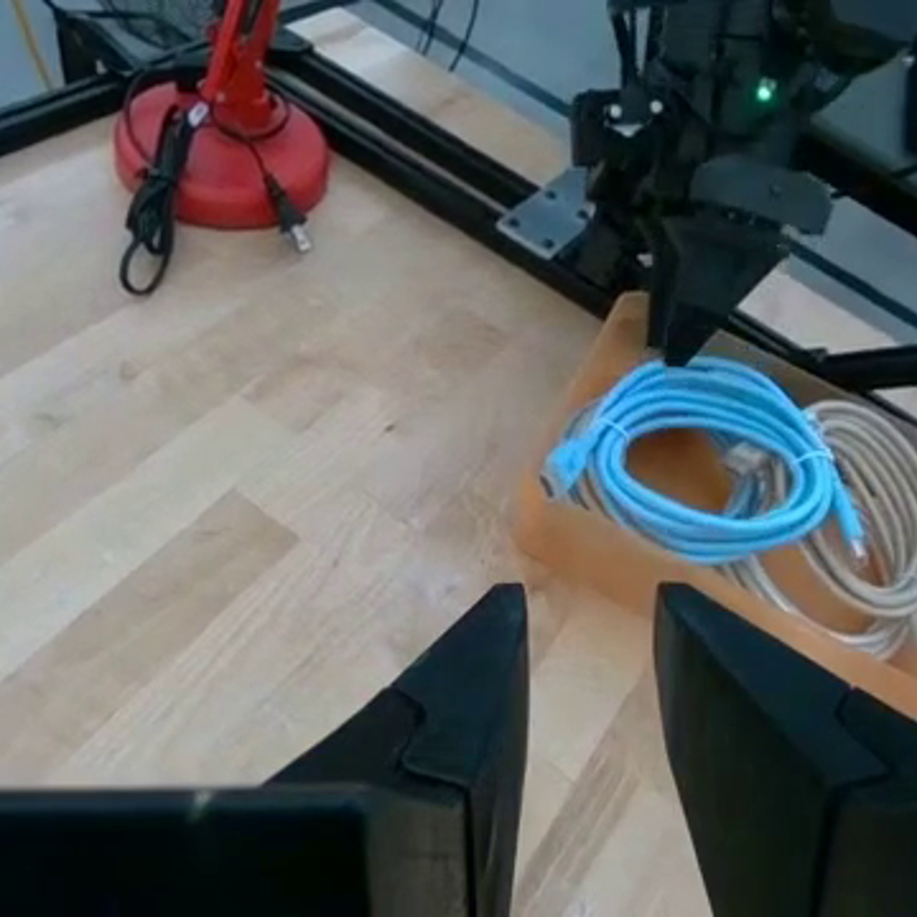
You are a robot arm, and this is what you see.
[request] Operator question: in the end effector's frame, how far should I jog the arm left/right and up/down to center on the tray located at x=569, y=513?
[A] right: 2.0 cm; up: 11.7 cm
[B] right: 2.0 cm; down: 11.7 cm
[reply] [B] right: 2.0 cm; down: 11.7 cm
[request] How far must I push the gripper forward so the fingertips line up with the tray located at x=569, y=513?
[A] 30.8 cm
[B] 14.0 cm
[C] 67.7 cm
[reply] [A] 30.8 cm
